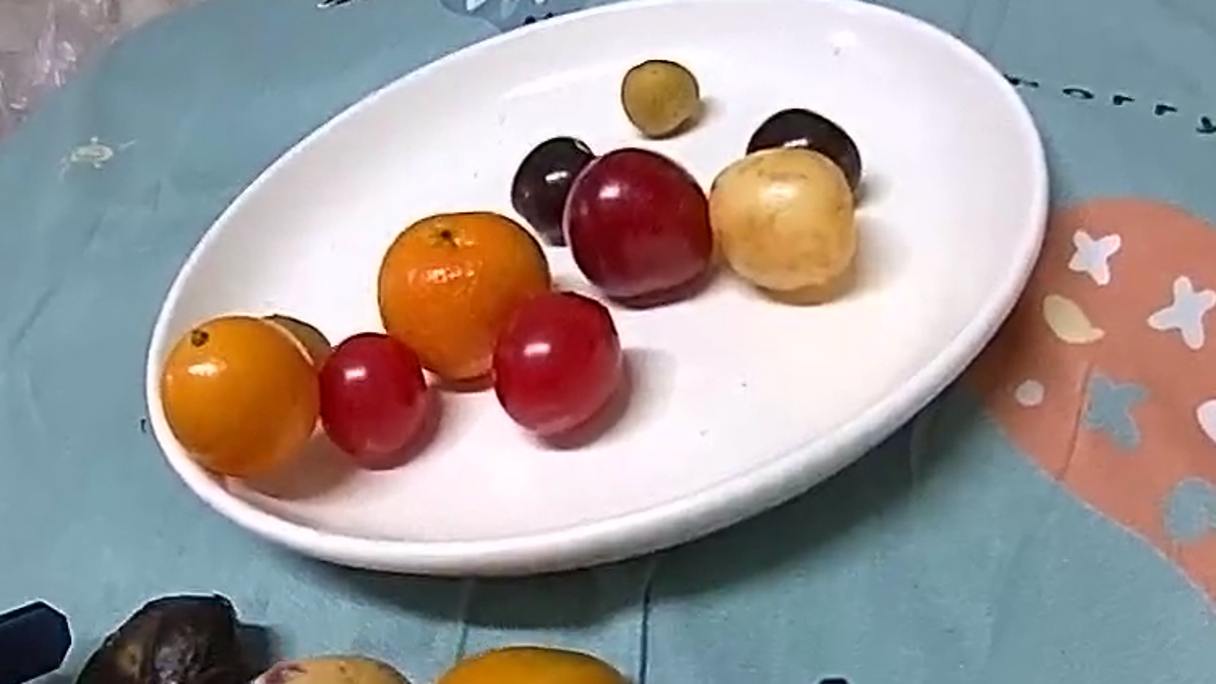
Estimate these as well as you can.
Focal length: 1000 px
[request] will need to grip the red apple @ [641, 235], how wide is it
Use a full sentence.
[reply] A grasp on the red apple @ [641, 235] requires a jaw opening of about 37 millimeters.
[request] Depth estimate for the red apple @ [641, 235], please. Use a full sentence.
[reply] The red apple @ [641, 235] lies at roughly 246 millimeters from the camera.
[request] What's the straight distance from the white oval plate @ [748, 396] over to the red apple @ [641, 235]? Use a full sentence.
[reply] As the crow flies, the white oval plate @ [748, 396] to the red apple @ [641, 235] is 50 millimeters.
